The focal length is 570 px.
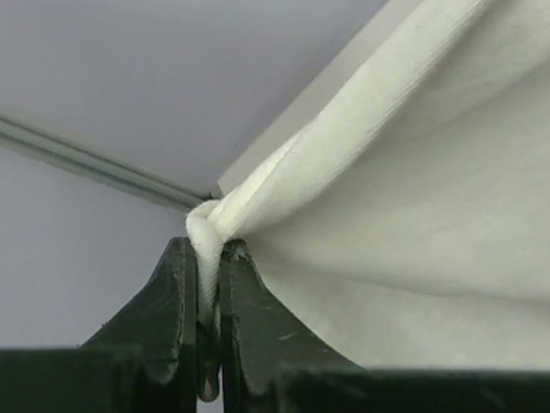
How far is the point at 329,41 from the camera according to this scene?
0.822 meters

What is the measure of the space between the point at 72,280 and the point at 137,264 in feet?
0.390

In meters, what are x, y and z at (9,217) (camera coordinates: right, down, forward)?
(-0.295, 0.012, 0.599)

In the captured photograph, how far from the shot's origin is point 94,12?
25.20 inches

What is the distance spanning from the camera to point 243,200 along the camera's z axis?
0.149m

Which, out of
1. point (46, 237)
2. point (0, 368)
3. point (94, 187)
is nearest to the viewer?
point (0, 368)

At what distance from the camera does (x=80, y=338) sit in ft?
1.842

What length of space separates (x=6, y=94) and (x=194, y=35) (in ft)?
0.822

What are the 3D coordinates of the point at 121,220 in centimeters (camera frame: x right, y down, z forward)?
(-21.2, 1.9, 76.4)

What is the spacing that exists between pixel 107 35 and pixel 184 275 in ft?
2.062

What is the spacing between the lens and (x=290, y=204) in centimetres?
16.0

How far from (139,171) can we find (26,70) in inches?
9.46

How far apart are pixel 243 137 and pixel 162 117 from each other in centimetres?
14.6

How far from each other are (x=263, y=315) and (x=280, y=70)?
76.2 cm

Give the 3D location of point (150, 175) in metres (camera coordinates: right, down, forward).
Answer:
(-0.193, -0.048, 0.858)

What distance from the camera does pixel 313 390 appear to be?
0.034 meters

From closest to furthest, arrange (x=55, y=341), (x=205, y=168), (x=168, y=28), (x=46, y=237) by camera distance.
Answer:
(x=55, y=341), (x=46, y=237), (x=168, y=28), (x=205, y=168)

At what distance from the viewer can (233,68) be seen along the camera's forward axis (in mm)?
785

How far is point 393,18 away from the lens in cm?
78.7

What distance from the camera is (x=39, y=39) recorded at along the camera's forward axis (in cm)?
63.4

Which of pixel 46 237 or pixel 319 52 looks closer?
pixel 46 237

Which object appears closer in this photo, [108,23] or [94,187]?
[108,23]

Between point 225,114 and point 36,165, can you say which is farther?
point 225,114
